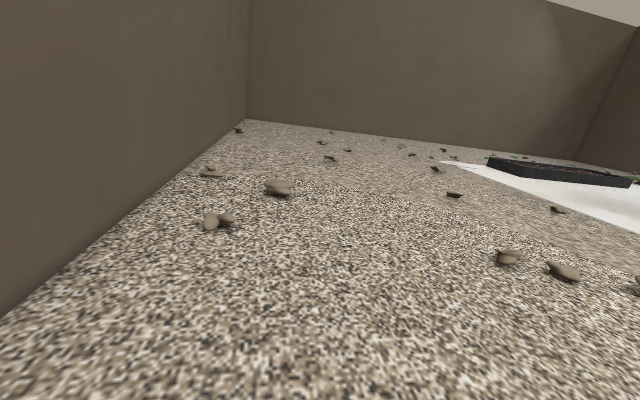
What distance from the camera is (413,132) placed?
4.145 metres

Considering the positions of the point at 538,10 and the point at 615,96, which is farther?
the point at 615,96

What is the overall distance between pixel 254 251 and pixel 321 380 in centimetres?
31.3

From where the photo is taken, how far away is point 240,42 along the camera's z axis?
256.3 cm

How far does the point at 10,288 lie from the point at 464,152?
3993mm

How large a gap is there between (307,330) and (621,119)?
649.7 cm

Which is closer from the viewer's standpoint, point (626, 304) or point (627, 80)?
point (626, 304)

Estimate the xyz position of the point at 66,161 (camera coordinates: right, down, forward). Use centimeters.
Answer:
(-43.4, -6.6, 44.1)

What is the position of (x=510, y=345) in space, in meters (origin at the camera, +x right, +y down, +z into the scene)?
(0.316, 0.241, 0.427)

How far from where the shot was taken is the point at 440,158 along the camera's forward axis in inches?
100.04

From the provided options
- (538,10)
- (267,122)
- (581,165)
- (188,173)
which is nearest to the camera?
(188,173)

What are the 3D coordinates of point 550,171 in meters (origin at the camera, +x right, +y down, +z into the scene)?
(1.886, -0.233, 2.109)

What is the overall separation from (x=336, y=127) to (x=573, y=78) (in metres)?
4.091

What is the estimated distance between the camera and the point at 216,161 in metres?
1.258

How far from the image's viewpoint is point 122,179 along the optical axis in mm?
618

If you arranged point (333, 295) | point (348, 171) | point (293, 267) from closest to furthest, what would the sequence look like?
point (333, 295) < point (293, 267) < point (348, 171)

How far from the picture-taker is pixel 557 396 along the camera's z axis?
354mm

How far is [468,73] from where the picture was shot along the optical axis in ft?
12.966

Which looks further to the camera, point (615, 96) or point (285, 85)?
point (615, 96)

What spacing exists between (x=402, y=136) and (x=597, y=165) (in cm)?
359.2

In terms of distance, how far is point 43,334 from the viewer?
33.5 cm

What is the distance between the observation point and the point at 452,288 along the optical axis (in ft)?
1.815

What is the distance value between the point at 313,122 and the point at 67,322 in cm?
371.2
